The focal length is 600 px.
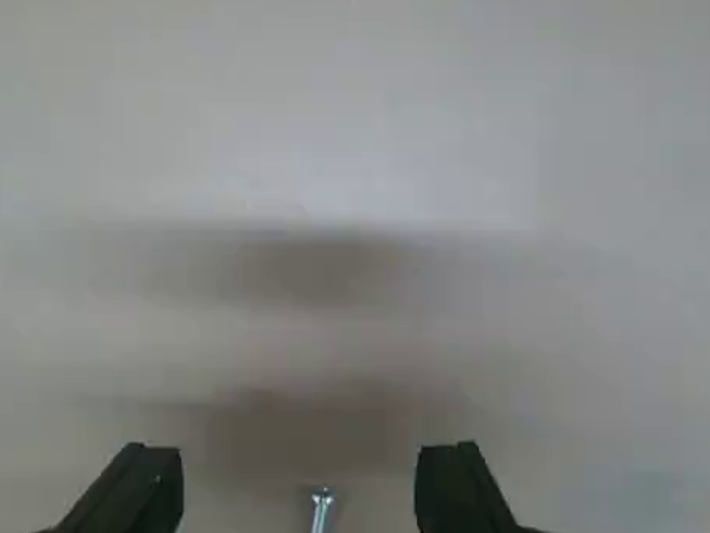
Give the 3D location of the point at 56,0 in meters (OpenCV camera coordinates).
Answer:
(-0.118, -0.105, 0.234)

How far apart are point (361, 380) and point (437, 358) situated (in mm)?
33

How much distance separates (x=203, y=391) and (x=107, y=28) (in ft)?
0.495

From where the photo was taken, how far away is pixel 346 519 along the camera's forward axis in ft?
0.825

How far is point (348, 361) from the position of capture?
24.7 centimetres

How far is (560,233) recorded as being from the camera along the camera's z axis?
0.806ft

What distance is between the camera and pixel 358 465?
250 mm

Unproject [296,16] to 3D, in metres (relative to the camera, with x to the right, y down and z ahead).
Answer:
(-0.023, -0.099, 0.237)

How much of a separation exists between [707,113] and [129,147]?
0.766 ft

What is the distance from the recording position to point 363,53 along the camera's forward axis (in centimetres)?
23.9

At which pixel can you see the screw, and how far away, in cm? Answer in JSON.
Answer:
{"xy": [321, 521], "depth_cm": 25.0}

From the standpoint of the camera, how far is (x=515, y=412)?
0.250 meters

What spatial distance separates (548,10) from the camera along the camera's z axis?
0.786 feet

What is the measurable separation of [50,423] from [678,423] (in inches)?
10.35

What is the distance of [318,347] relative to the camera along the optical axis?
0.807 ft
